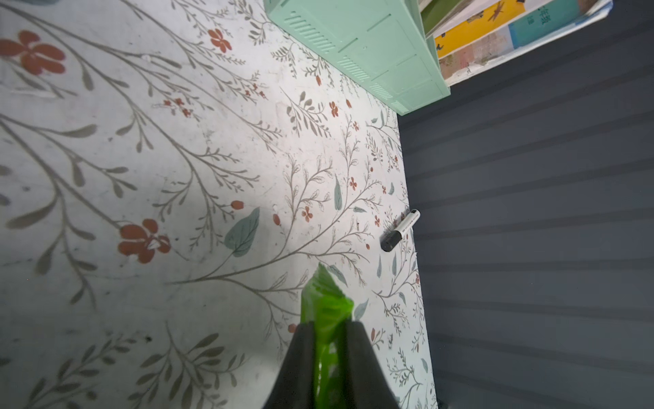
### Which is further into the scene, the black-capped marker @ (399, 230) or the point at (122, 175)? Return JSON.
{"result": "black-capped marker @ (399, 230)"}

